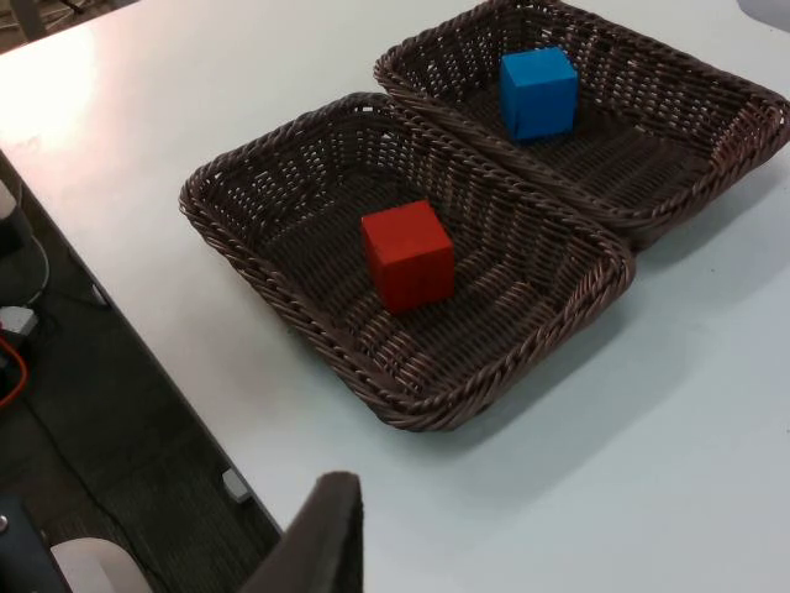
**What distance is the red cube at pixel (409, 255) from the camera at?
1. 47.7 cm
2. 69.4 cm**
1

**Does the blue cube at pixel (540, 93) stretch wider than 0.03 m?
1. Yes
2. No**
1

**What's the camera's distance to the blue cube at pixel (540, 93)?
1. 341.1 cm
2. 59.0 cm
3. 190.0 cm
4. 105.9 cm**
2

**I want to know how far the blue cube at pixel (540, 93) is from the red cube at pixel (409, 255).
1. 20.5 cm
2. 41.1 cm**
1

